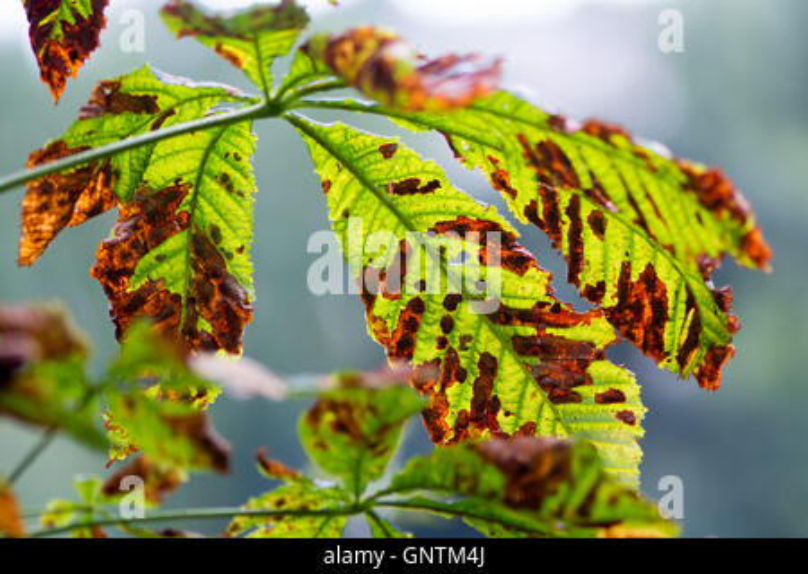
<question>How far does the stem at 198,517 lie from the point of view of this shot? Measure in cm. Round it.</question>
<answer>Approximately 37 cm.</answer>
